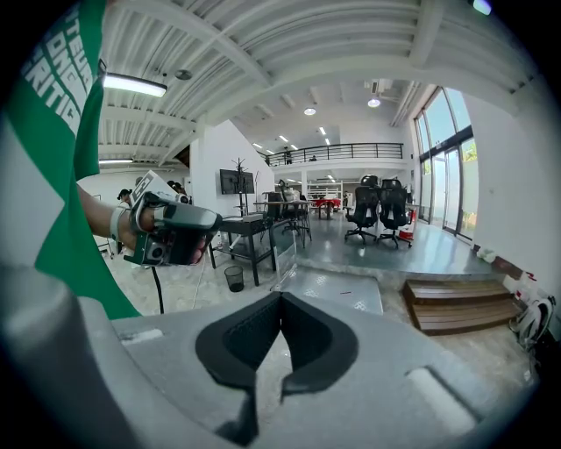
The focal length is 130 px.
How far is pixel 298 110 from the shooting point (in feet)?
18.583

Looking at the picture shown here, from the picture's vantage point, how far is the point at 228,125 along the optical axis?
10.647ft

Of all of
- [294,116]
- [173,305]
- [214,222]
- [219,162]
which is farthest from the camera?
[294,116]

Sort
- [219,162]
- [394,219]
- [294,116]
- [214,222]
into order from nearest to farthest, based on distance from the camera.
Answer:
[214,222]
[394,219]
[219,162]
[294,116]

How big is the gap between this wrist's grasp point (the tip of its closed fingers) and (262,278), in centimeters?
185.6

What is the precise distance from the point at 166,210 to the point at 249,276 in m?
1.910

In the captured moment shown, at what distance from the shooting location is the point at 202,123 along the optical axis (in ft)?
6.414

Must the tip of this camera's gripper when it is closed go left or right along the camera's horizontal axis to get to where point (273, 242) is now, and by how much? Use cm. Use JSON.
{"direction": "left", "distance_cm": 7.4}

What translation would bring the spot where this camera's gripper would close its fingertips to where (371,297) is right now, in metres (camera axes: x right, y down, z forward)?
(0.875, 0.629, 0.951)

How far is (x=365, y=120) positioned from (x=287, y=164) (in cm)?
470.3

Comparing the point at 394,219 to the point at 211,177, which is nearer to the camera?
the point at 394,219

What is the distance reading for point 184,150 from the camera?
301.6cm

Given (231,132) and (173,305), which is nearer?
(173,305)

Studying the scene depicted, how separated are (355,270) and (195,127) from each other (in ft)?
12.577

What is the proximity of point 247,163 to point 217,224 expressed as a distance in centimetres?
464.4

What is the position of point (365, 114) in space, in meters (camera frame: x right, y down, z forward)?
(4.095, -5.503, 4.638)

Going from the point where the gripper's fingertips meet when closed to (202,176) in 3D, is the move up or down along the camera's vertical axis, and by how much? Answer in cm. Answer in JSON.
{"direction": "up", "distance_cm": 105.0}

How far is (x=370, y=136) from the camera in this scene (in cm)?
504.2

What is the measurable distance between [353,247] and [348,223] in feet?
6.871

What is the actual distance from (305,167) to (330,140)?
2.228m

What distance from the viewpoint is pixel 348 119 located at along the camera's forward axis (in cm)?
509.7

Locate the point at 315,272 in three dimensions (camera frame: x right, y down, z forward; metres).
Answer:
(0.427, 0.574, 1.625)

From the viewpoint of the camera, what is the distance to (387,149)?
4.807 m

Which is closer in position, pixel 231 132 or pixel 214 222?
pixel 214 222

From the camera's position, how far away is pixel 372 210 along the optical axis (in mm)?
2061

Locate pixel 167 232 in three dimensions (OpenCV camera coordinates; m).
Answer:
(-0.173, 0.008, 0.166)

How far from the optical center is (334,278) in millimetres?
1453
